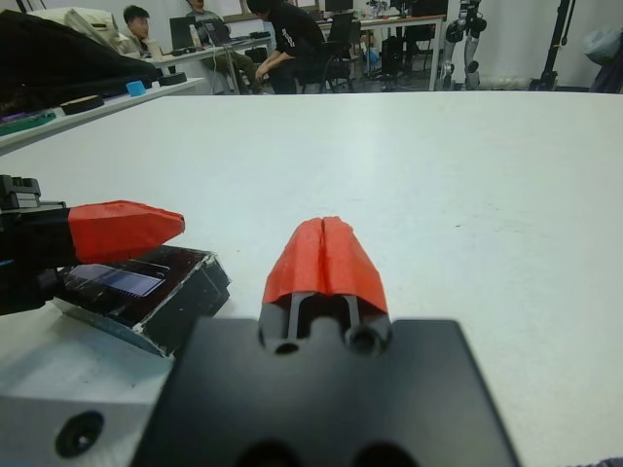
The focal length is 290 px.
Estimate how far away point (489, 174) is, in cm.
27.1
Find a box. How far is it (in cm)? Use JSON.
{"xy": [146, 301], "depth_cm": 14.0}
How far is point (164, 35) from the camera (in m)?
2.904
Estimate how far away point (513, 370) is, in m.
0.127
